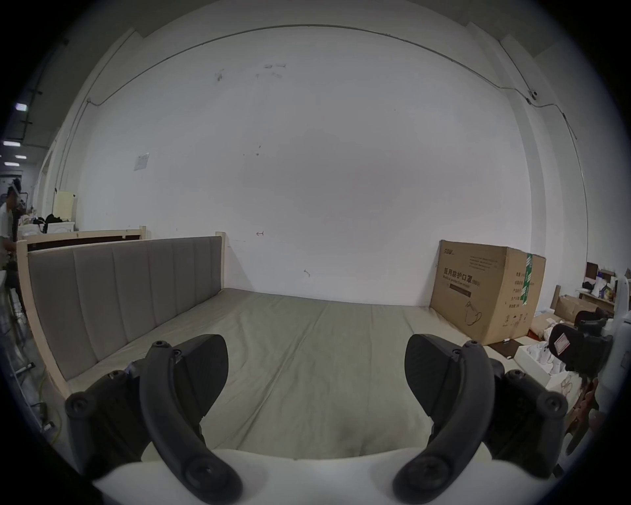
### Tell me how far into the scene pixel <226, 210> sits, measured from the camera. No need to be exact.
around 118 centimetres

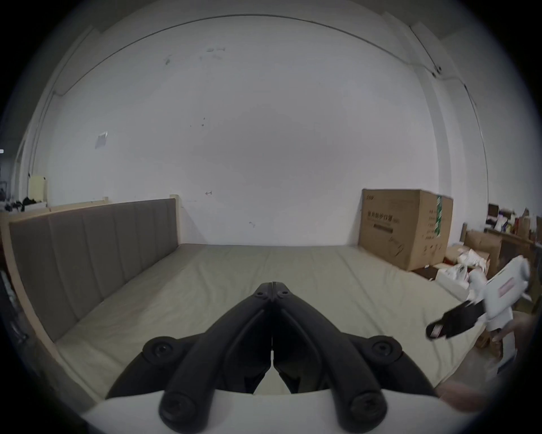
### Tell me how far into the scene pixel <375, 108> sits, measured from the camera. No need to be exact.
around 112 centimetres

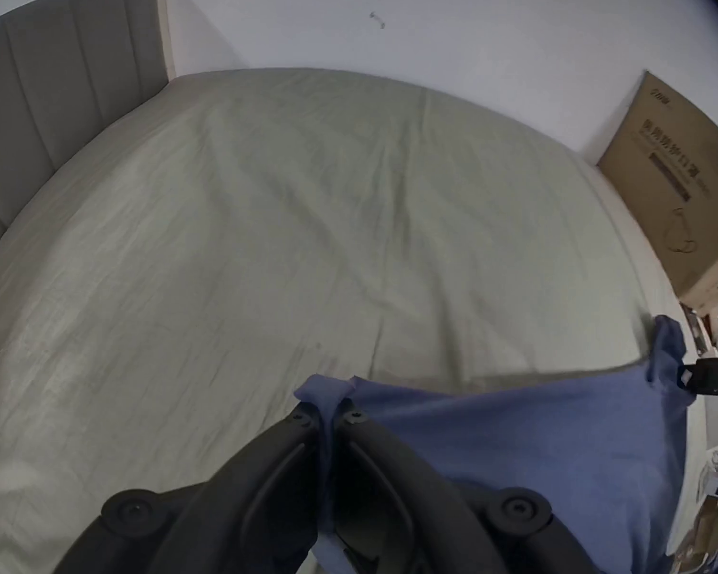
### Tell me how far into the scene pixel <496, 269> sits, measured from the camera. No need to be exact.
around 25 centimetres

